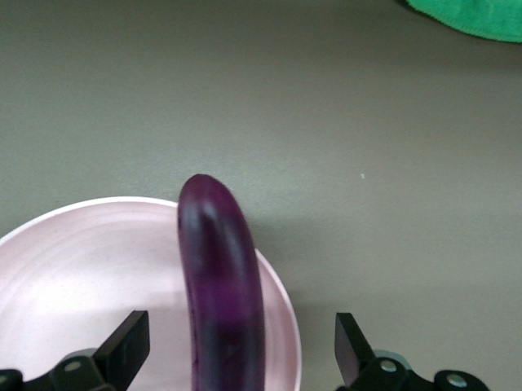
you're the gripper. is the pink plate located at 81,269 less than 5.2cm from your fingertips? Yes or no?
No.
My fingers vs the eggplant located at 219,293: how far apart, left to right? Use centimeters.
1.0cm to the left.
